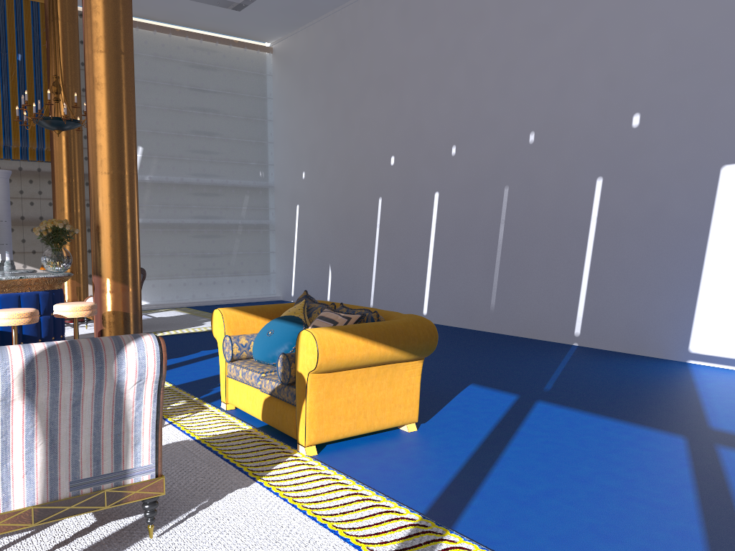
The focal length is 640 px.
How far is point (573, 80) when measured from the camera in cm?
812

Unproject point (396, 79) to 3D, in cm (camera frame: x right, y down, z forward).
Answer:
(26, -350, 1097)

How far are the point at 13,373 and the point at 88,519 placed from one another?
1131 mm

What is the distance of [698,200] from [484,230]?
3185 millimetres

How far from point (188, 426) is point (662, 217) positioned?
5582 millimetres

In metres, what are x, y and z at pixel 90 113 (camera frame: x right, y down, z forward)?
(-3.07, -1.78, 6.72)

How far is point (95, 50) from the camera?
6.65 metres

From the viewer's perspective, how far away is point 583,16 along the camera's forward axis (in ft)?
26.1

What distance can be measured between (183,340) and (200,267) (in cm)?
511

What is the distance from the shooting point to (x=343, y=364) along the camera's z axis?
4.06m

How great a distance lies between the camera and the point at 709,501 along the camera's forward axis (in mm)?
3369

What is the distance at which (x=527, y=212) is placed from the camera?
8811 millimetres

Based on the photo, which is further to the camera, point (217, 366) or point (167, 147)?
point (167, 147)

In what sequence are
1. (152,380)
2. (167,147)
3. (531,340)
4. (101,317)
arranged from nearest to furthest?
1. (152,380)
2. (101,317)
3. (531,340)
4. (167,147)

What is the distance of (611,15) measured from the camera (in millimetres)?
7654

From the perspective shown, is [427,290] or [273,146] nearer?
[427,290]

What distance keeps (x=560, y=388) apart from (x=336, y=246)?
24.5 feet

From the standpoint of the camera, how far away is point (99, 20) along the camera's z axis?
663cm

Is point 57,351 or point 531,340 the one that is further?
point 531,340

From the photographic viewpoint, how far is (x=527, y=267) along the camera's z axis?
887cm

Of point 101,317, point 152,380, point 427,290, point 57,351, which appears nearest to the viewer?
point 57,351

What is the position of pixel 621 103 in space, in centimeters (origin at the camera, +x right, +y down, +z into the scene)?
(287, -213, 760)

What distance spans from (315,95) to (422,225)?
434 centimetres
